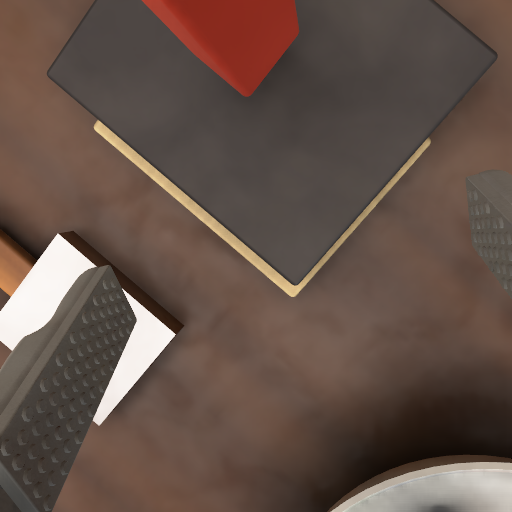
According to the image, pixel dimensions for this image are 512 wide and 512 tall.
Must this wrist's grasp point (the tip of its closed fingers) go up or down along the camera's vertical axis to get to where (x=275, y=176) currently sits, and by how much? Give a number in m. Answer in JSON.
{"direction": "up", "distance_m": 0.030}

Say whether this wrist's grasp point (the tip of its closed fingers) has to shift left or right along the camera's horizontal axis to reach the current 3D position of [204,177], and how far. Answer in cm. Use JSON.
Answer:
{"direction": "left", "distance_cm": 2.9}

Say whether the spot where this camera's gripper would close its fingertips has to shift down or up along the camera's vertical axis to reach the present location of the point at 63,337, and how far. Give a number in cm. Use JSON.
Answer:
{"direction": "down", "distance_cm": 2.0}

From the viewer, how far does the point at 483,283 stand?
21.3cm

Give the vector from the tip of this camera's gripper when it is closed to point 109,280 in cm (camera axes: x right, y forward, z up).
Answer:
(-5.3, 0.2, -0.8)

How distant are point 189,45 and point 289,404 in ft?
0.55

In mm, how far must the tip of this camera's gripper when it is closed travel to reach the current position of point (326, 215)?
46

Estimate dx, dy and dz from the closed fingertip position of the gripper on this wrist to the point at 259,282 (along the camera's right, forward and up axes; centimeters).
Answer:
(-0.7, 8.0, -1.2)

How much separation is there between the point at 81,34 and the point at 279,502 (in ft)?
0.74

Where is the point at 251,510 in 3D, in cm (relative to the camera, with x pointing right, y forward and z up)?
(-0.2, 24.2, -12.6)

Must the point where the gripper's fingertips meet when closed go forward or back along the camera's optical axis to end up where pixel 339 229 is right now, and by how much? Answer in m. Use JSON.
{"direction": "forward", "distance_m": 0.039}

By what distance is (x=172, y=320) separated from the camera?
0.23 meters

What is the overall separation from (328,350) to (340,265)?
0.04m

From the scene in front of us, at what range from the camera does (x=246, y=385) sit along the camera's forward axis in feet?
0.77

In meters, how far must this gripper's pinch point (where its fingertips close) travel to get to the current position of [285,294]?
0.08

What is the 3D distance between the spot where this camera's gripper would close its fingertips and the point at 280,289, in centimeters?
8.1

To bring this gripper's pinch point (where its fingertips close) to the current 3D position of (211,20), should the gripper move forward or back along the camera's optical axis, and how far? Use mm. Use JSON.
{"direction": "back", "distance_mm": 55}

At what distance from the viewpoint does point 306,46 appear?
0.583ft

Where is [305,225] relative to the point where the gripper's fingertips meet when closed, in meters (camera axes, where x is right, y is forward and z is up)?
(0.010, 0.041, 0.011)

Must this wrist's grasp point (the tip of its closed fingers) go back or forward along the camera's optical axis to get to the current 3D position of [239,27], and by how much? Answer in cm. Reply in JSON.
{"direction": "back", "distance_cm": 4.1}
